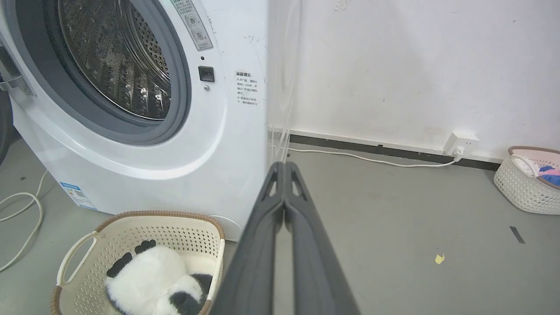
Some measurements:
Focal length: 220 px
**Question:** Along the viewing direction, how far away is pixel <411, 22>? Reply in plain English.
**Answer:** I'd estimate 64.3 centimeters.

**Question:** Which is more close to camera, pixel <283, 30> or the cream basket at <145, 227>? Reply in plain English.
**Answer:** Pixel <283, 30> is closer to the camera.

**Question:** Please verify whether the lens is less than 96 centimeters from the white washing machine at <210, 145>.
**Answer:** yep

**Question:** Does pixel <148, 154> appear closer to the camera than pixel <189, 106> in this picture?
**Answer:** nope

